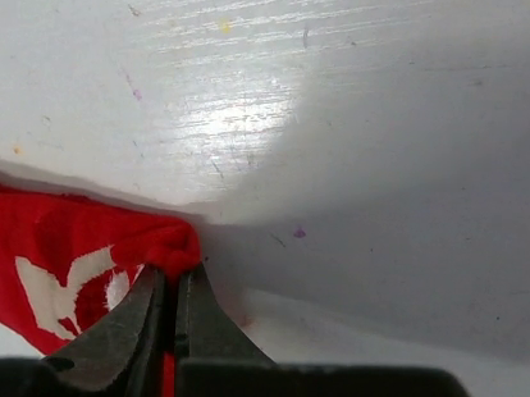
**For alignment with the red fabric sock, is a left correction of the hand required? True or false?**
true

**How far ahead, along the approach direction, is the red fabric sock from the gripper fingers?**
roughly 1.4 centimeters

